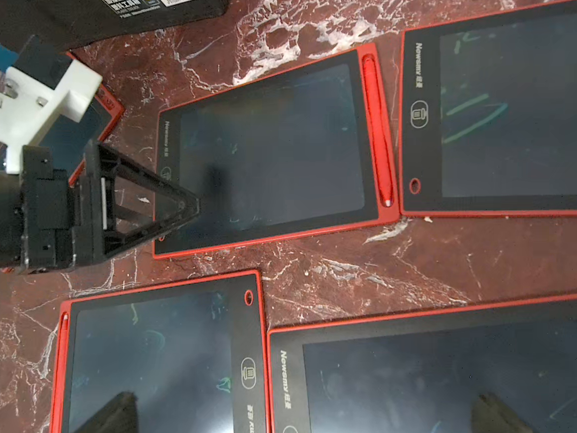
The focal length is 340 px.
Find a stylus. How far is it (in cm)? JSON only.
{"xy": [371, 83], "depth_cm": 27.3}
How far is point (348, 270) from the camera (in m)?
0.25
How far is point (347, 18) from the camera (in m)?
0.30
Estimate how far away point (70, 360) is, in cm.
31.8
